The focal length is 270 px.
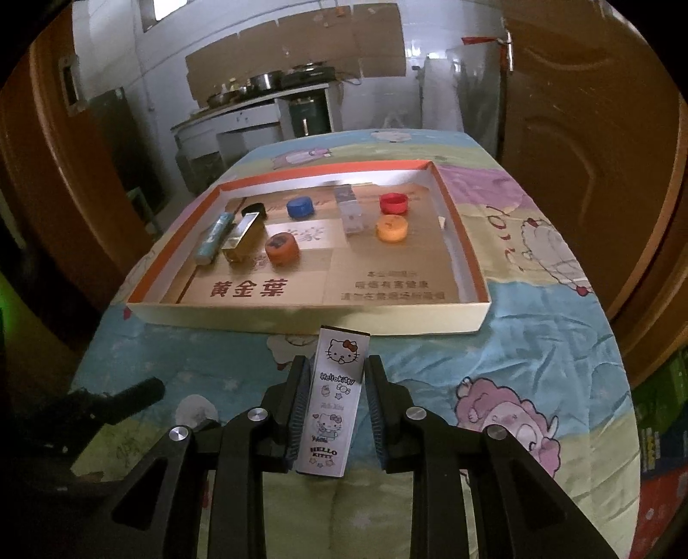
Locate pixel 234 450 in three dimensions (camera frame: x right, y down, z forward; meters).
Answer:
(-0.029, 0.043, 0.061)

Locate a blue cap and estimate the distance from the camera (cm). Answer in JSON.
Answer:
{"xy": [299, 205], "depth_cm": 28.1}

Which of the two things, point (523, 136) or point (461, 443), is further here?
point (523, 136)

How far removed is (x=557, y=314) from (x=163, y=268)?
38.0 cm

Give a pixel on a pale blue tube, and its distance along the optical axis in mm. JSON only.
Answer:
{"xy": [213, 240], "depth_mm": 265}

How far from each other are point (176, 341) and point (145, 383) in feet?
0.19

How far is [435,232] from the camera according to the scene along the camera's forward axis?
0.23 m

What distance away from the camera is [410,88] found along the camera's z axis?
4.856 ft

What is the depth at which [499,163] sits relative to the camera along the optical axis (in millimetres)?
918

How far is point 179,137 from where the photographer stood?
1.47 metres

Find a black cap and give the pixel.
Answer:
(253, 210)

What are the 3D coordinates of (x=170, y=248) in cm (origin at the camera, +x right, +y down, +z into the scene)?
(-19.2, -5.3, 25.5)

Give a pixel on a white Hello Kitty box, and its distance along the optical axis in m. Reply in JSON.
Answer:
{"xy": [335, 398], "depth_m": 0.115}

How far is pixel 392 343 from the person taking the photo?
168 millimetres

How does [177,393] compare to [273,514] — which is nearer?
[273,514]

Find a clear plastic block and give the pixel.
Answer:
(350,210)

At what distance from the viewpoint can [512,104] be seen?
0.65 meters

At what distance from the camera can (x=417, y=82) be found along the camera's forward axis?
1434 mm

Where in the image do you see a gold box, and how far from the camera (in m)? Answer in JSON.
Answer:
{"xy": [243, 236], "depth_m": 0.246}

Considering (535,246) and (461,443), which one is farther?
(535,246)

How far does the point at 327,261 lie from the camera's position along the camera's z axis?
230 millimetres

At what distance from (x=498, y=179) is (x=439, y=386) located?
33.3 cm

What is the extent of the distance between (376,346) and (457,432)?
9.9cm
